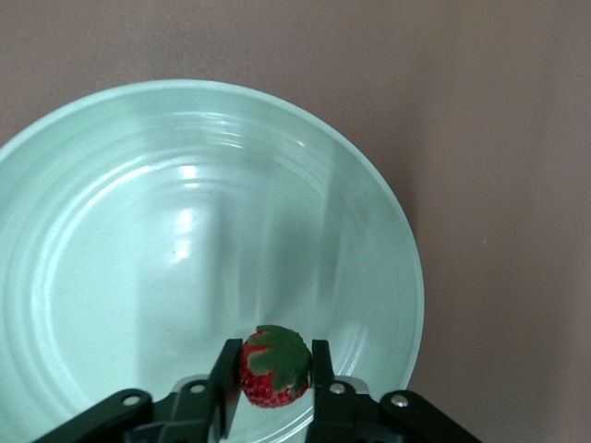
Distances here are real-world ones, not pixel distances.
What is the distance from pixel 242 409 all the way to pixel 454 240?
0.137m

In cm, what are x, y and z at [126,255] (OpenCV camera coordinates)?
(-7.7, 1.3, 16.0)

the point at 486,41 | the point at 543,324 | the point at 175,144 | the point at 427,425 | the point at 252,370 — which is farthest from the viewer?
the point at 543,324

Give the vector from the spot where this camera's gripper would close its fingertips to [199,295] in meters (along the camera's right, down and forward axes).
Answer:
(-0.036, -0.029, 0.002)

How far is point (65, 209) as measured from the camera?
152mm

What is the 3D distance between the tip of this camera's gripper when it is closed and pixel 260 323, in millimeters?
19

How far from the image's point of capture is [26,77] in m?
0.150

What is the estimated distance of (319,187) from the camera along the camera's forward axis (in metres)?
0.163

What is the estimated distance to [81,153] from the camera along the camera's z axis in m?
0.145

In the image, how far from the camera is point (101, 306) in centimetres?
16.1

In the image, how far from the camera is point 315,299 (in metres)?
0.174

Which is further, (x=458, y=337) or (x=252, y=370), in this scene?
(x=458, y=337)

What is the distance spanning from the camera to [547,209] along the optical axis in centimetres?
19.0

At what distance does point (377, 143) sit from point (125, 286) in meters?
0.135

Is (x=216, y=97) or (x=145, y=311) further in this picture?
(x=145, y=311)

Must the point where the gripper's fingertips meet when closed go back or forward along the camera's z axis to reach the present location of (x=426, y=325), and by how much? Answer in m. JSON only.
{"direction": "forward", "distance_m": 0.024}

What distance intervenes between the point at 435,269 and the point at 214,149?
0.409ft

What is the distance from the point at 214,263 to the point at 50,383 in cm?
9.0

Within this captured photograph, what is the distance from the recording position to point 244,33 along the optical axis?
15.9 cm

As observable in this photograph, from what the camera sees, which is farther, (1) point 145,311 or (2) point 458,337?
(2) point 458,337

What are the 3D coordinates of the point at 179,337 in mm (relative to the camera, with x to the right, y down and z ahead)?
(-56, 53, 167)

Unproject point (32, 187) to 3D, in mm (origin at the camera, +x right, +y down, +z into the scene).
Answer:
(-107, -15, 143)

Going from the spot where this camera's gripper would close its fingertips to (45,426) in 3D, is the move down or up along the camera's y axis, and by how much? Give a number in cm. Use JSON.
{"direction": "down", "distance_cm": 2.6}

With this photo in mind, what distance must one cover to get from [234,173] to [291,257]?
0.047 meters

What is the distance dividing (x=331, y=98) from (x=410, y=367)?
0.132 m

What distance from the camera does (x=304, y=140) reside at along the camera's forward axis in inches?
6.06

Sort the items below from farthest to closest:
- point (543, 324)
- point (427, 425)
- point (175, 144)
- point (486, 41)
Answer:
point (543, 324)
point (486, 41)
point (175, 144)
point (427, 425)
